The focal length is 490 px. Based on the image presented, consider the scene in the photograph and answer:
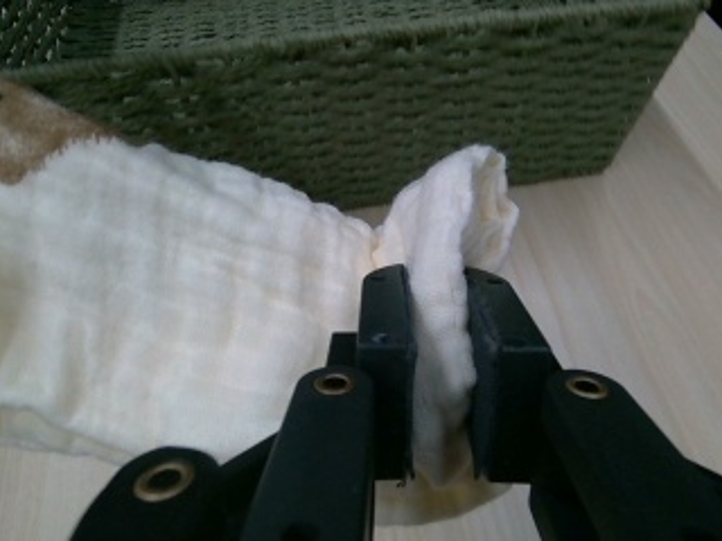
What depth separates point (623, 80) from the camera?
0.813 ft

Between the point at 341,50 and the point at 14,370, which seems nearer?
the point at 14,370

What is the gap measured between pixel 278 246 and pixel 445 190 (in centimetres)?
3.9

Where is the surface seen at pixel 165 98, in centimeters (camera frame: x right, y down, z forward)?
(-8.6, -7.6, 21.9)

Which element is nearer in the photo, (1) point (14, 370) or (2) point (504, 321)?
(2) point (504, 321)

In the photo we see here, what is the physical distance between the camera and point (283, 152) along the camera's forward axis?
0.259 metres

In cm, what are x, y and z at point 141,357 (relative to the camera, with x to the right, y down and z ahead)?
(-4.4, 1.7, 10.0)

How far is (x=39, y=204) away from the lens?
3.95 inches

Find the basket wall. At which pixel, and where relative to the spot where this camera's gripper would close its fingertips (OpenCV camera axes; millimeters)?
(357, 102), offset (-15, -87, 125)

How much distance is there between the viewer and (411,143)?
267 mm

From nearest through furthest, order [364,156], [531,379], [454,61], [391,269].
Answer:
[531,379] < [391,269] < [454,61] < [364,156]

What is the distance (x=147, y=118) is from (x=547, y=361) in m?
0.216

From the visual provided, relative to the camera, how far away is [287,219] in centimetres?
11.1

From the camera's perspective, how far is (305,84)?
0.223m

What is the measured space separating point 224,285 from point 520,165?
0.775 ft

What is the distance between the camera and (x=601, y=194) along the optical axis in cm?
30.1

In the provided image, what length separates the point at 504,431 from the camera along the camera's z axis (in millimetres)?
73

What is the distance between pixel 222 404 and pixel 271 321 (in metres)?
0.019
